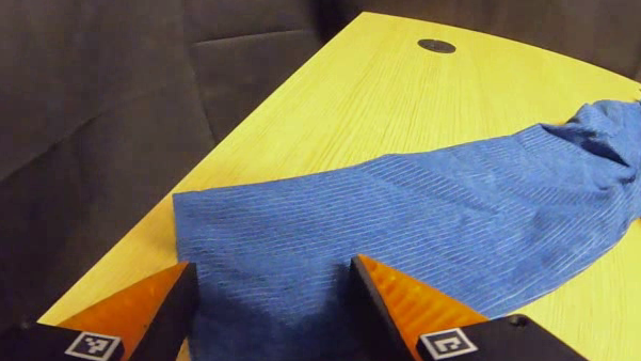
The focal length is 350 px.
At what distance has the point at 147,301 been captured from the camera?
10.2 centimetres

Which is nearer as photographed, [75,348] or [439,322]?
[75,348]

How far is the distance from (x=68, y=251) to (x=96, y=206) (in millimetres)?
108

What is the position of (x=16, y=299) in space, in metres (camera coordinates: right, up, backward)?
(-0.489, -0.247, -0.368)

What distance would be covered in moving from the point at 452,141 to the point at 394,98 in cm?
8.4

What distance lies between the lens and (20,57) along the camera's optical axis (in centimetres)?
30.6

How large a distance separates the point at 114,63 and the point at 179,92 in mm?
164

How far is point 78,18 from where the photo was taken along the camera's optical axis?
1.193 ft

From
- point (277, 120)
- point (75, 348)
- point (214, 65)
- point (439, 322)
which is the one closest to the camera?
point (75, 348)

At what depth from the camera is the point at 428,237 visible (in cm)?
19.1

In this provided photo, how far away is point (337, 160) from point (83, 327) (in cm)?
20.3

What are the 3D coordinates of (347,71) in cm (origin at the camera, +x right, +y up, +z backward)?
(3.3, 14.0, -37.1)

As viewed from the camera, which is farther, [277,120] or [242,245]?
[277,120]

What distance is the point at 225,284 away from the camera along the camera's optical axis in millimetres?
156

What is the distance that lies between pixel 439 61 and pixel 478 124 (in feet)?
0.53

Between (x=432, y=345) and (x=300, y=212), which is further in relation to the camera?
(x=300, y=212)

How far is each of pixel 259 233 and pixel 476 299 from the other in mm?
126

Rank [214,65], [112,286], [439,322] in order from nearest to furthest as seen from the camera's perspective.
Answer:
[439,322] → [112,286] → [214,65]

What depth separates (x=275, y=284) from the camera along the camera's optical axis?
0.16m

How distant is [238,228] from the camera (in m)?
0.18

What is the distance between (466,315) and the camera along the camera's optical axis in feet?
0.33

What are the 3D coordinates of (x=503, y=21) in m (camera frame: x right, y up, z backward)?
(0.322, 0.286, -0.458)

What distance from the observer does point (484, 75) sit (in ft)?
1.28
